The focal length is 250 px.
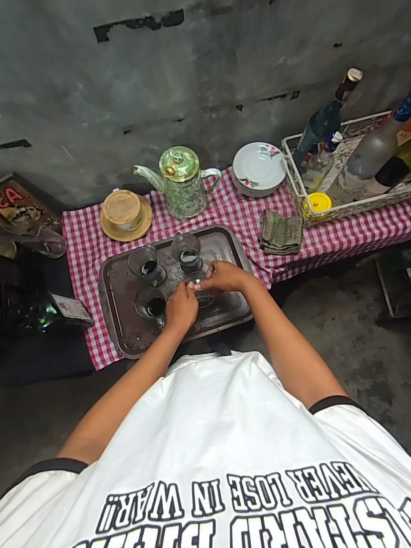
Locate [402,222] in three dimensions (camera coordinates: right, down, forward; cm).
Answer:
(57.5, -15.1, 72.5)

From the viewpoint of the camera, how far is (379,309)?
1413 mm

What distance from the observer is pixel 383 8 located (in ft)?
1.573

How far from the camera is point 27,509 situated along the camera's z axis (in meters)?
0.215

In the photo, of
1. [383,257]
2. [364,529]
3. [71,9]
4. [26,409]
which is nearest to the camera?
[364,529]

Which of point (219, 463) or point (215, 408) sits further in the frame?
point (215, 408)

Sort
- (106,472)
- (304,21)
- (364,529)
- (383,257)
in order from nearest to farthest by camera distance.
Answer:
(364,529) → (106,472) → (304,21) → (383,257)

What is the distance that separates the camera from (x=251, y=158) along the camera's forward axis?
72.2 centimetres

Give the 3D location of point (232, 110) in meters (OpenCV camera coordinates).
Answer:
(0.069, -0.408, 0.621)

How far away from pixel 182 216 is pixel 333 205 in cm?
44.7

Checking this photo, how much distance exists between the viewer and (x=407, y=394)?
1362mm

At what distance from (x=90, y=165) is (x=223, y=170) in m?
0.398

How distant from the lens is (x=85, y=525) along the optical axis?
0.172 meters

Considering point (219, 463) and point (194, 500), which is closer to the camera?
point (194, 500)

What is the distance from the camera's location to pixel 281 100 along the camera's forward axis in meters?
0.632

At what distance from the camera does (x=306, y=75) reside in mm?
577

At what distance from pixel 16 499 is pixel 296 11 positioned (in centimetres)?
79.0

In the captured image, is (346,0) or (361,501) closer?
(361,501)

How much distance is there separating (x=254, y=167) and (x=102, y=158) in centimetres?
42.3

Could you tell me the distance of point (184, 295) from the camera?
1.785 ft

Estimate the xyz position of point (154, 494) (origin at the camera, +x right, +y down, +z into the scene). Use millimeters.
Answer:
(-37, 162, 182)

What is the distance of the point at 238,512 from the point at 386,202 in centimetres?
83.2

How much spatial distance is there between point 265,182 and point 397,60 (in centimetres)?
40.4
